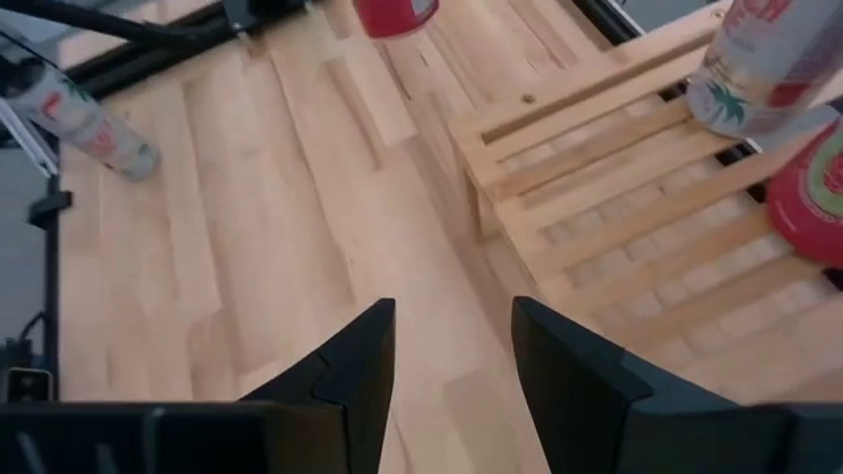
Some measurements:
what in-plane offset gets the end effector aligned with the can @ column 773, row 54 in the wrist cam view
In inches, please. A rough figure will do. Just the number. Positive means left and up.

(-6, 3)

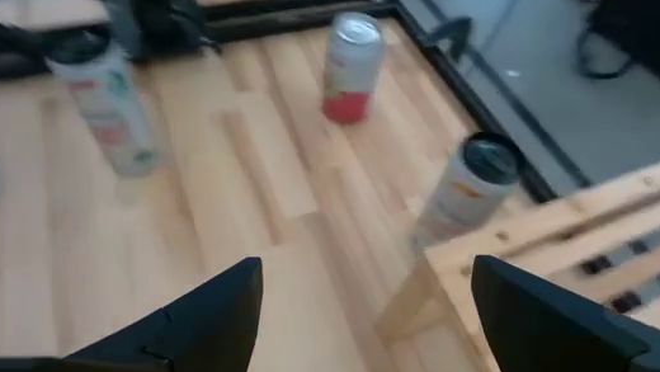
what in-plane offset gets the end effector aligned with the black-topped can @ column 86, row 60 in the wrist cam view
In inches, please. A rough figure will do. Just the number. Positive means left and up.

(9, 2)

